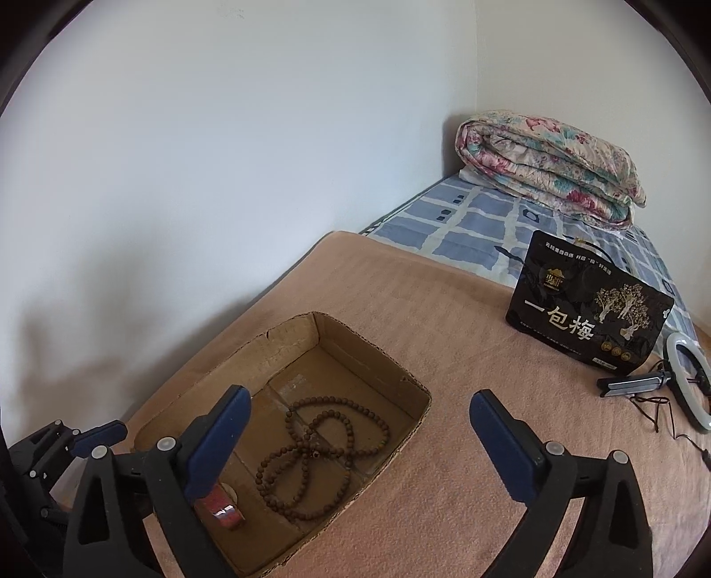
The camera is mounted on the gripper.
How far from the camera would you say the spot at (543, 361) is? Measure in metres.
0.304 metres.

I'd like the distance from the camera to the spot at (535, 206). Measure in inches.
Approximately 28.8 inches.

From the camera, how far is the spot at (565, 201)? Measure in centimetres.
Estimated at 69.1 centimetres.

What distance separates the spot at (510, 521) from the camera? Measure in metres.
Around 0.171 metres.

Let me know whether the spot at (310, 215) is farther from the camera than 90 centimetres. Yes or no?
No.

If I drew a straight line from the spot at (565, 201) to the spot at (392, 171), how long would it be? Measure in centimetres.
~63.5 centimetres

